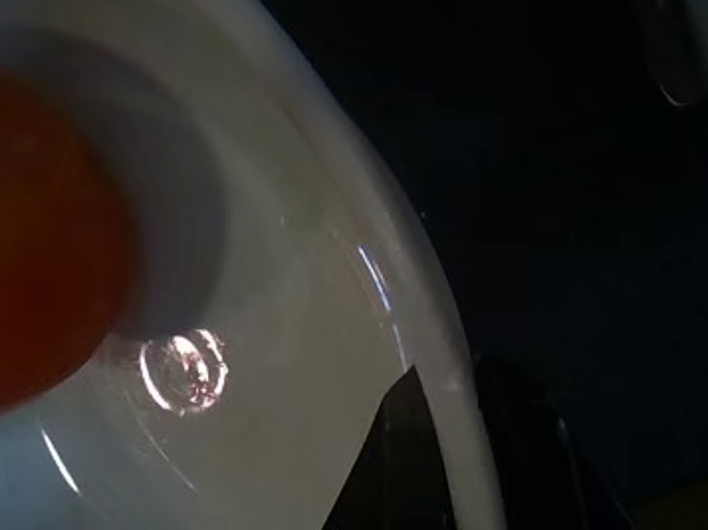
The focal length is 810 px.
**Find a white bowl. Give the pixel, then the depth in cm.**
(x=171, y=509), 15.4 cm

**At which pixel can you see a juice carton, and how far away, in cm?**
I don't see the juice carton anywhere in the frame.

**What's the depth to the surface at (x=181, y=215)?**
Close to 12.7 cm.

